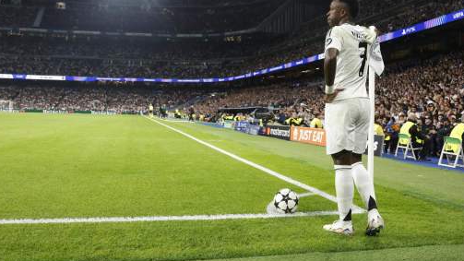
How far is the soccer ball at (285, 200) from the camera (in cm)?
435.5
